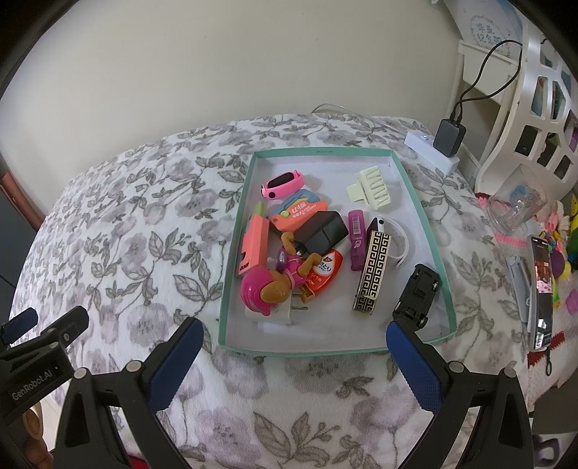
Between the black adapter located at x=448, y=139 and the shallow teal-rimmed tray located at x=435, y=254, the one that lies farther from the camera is the black adapter.
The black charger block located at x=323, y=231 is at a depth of 220 mm.
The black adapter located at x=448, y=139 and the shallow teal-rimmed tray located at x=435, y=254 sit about 241 mm from each other.
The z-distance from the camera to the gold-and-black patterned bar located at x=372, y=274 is 203 mm.
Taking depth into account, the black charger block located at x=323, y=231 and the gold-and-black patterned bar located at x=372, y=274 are 64 mm apart.
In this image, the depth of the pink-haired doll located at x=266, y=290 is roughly 168 mm.
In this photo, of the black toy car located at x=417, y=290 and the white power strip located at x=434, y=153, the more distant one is the white power strip.
